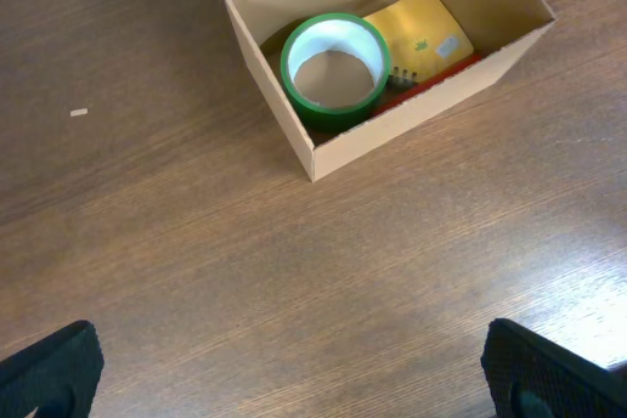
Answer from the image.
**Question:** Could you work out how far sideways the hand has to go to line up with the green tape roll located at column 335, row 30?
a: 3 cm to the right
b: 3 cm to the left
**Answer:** a

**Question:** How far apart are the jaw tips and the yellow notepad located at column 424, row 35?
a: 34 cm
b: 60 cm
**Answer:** a

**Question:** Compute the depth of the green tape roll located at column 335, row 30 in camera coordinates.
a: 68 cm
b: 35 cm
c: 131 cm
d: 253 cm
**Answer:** b

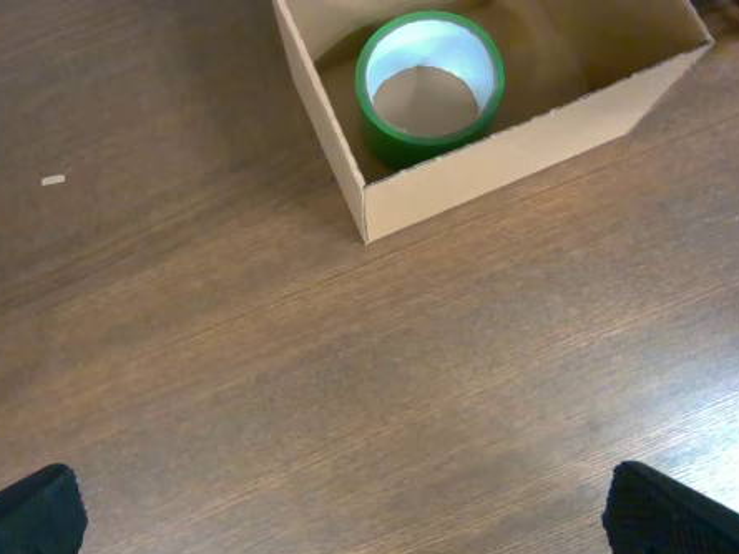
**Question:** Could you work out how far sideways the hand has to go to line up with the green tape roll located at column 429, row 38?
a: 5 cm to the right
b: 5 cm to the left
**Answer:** a

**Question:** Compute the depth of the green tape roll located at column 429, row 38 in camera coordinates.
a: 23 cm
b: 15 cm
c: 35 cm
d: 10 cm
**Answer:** c

